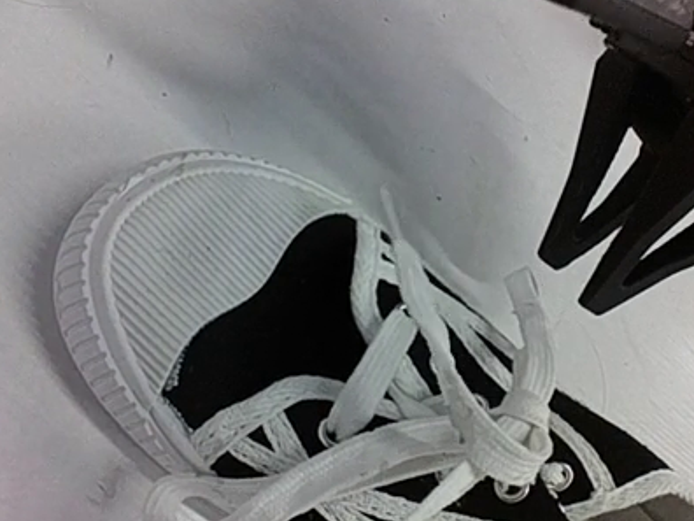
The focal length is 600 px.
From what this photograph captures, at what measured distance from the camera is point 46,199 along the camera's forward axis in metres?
0.17

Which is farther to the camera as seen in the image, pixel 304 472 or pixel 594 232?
pixel 594 232

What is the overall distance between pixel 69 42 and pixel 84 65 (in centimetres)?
1.2

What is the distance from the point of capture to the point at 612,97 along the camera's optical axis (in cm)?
18.4

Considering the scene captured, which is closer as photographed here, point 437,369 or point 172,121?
point 437,369

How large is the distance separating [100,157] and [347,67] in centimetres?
11.4

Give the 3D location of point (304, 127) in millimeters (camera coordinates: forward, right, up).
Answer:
(222, -16, 50)

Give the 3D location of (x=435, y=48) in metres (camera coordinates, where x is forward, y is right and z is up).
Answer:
(0.278, 0.043, 0.104)

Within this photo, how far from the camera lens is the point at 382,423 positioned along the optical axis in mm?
138

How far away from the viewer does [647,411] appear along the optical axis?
0.26m

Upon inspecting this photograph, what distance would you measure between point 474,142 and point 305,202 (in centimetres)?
12.9

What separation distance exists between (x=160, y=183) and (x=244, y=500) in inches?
3.09

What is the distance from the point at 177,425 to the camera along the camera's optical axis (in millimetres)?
129

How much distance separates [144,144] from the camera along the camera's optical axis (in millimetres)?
189

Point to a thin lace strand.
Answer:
(442,497)

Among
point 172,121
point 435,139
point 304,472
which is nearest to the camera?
point 304,472

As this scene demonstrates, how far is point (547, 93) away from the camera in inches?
12.23

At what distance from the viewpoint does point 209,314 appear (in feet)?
0.45
